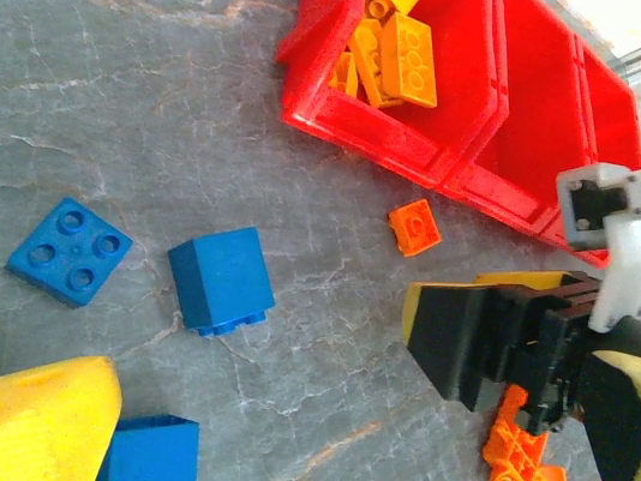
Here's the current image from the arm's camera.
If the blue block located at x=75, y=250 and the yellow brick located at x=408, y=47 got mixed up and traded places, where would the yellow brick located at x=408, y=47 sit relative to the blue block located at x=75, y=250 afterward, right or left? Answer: left
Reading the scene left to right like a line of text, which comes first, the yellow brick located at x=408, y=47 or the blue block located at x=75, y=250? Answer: the blue block
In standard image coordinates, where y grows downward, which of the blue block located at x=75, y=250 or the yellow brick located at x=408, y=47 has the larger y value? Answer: the blue block
